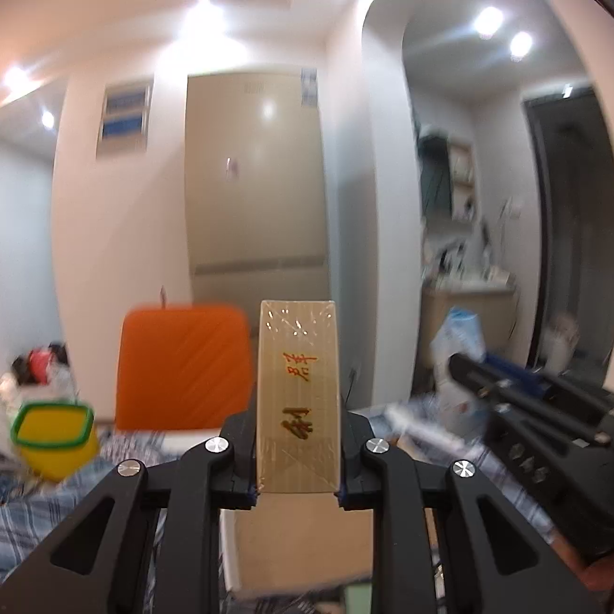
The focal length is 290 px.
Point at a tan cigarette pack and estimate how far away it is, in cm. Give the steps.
Position in the image: (299, 391)
Endpoints: (257, 396), (339, 396)
Size in the image = 339 - 257 = 82 px
Real size ~ 2.4 cm
Depth = focal length * real size / size in the image = 290 * 2.4 / 82 = 8.5 cm
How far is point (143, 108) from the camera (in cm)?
116.1
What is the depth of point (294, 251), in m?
1.040
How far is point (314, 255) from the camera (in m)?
1.061
